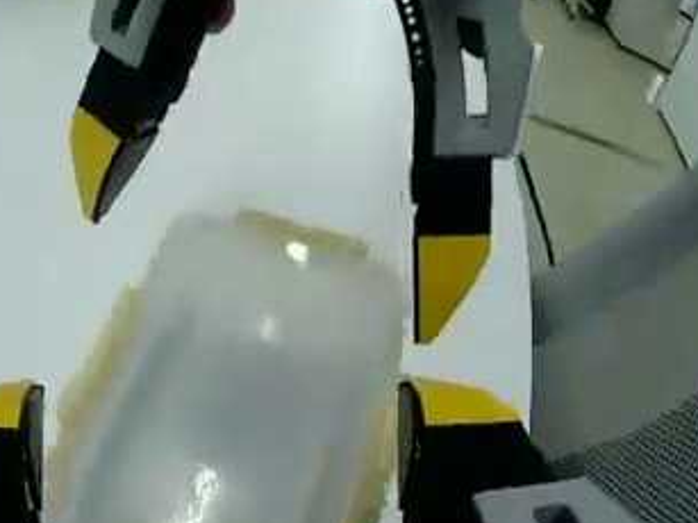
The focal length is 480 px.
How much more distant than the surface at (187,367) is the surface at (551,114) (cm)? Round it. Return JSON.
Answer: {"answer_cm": 181}
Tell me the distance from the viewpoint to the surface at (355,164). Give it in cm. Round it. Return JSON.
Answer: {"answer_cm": 35}
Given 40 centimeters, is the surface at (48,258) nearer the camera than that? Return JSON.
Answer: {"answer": true}
